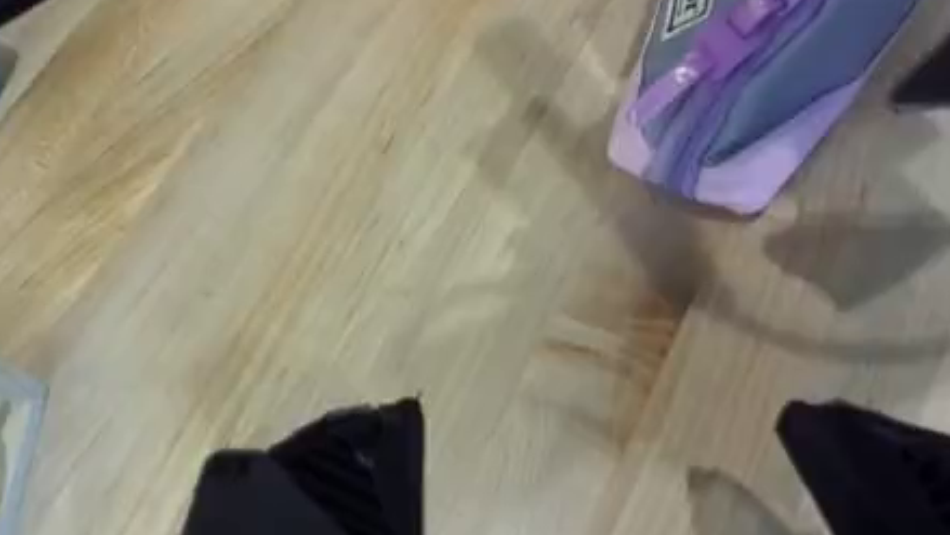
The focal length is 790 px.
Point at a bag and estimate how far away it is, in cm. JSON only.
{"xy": [769, 37], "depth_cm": 26.2}
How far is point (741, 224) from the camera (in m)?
0.323
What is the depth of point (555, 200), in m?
0.333
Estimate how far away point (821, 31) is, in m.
0.267
